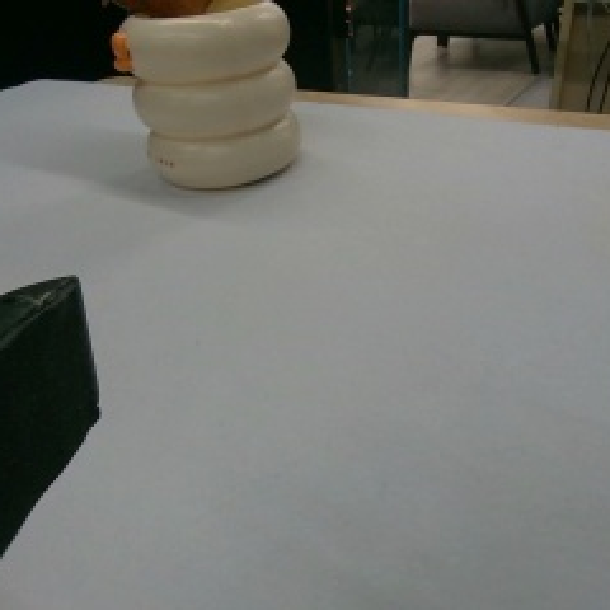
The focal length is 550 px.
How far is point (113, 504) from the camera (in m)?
0.168
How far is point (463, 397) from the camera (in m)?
0.192
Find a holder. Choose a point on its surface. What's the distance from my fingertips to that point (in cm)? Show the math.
Where the fingertips would meet: at (370, 336), depth ≈ 11.2 cm
Holder: at (217, 97), depth ≈ 31.8 cm
Forward = object depth − fingertip depth = 31.8 − 11.2 = 20.6 cm
Right of the fingertips ≈ -7.2 cm
Down from the fingertips ≈ -12.6 cm
Straight-line distance = √(forward² + right² + down²) = √(20.6² + (-7.2)² + (-12.6)²) = 25.2 cm
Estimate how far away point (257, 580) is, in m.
0.145
